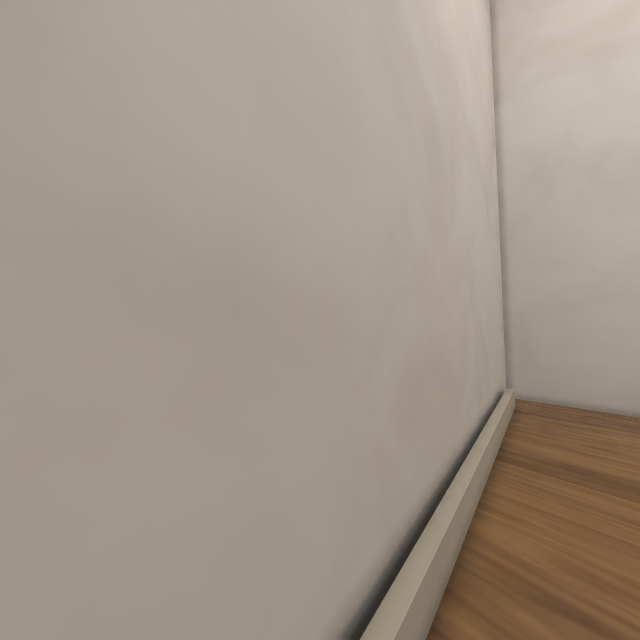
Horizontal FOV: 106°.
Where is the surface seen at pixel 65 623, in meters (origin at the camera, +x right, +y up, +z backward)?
(-0.138, -0.164, -0.131)

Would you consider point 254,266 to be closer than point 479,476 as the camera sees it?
Yes

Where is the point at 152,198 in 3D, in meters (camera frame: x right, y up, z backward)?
(-0.115, 0.083, -0.166)

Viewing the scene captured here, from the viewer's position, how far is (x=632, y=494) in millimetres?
603

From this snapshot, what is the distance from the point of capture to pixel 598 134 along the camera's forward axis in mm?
1085

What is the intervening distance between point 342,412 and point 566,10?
2.125 meters

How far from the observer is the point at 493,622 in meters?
0.363

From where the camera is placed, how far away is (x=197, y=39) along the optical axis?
0.626ft

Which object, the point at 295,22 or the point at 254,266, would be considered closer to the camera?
the point at 254,266

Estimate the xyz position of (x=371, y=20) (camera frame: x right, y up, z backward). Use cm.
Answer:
(8.3, 48.4, -39.0)

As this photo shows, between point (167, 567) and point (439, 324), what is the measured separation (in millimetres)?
591

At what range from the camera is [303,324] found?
0.262 m

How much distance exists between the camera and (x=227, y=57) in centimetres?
20.9

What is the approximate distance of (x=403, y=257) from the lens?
44.8 centimetres

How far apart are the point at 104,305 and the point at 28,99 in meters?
0.111

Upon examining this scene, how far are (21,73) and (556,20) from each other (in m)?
2.127

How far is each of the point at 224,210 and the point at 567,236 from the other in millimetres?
1621

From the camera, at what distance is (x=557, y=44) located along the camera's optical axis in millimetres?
1167

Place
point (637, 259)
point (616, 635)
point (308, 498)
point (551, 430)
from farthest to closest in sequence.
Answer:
1. point (637, 259)
2. point (551, 430)
3. point (616, 635)
4. point (308, 498)

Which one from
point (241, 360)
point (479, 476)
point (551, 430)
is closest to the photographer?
point (241, 360)

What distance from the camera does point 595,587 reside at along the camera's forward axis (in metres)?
0.404

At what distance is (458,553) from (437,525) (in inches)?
4.26

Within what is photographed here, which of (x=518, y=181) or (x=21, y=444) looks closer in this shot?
(x=21, y=444)
